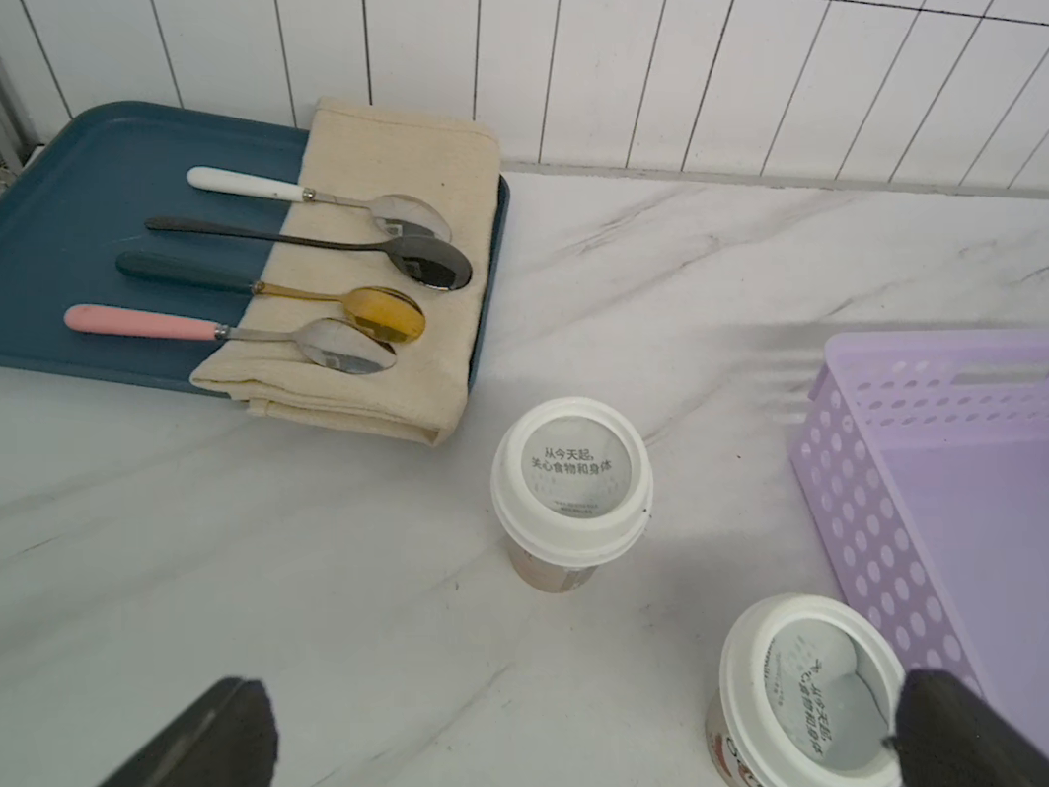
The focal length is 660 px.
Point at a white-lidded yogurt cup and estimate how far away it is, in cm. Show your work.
Pixel: (574, 486)
Edges: (498, 516), (649, 464)
Size in the image = √((649 - 498)² + (516 - 464)²) = 160 px
True size ≈ 6.7 cm
Depth = focal length · true size / size in the image = 660 · 6.7 / 160 = 27.6 cm
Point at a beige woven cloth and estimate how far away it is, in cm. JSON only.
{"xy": [429, 157], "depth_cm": 47.7}
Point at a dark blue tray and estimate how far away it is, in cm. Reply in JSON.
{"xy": [35, 260], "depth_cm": 40.0}
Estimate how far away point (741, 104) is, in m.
0.548
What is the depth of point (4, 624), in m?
0.282
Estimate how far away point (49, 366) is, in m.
0.350
